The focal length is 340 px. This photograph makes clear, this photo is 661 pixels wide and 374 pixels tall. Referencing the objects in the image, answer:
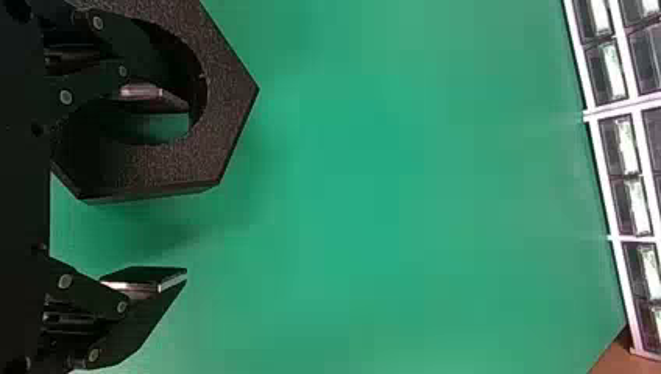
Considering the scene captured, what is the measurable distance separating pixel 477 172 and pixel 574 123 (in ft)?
0.690

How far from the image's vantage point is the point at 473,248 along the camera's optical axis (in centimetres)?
30.4

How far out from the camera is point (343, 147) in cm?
24.0

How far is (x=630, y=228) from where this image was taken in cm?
42.0

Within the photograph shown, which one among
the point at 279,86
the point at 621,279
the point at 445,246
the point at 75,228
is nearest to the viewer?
the point at 75,228

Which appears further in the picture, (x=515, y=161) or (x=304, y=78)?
(x=515, y=161)

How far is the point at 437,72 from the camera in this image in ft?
0.980

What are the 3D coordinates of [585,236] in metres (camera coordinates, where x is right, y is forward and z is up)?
(0.315, 0.414, -0.057)

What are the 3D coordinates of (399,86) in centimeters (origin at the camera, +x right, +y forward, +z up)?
(5.5, 27.3, 8.4)

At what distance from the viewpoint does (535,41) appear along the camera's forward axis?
1.279ft

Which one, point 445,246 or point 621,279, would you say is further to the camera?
point 621,279

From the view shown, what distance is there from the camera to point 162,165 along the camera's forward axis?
145mm

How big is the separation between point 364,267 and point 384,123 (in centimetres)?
11.0

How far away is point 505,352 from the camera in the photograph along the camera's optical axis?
31.6cm

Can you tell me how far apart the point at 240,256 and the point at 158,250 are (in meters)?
0.044

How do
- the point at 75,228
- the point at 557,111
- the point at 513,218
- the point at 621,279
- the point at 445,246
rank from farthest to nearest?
the point at 621,279, the point at 557,111, the point at 513,218, the point at 445,246, the point at 75,228

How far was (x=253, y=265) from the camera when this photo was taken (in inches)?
7.89

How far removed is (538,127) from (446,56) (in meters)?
0.157

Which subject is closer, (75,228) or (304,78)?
(75,228)

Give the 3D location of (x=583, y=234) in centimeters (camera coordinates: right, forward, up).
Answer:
(31.1, 41.2, -5.5)

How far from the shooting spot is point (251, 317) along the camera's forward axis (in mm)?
197

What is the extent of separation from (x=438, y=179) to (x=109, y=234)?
0.781 feet

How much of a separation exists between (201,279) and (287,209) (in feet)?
0.211
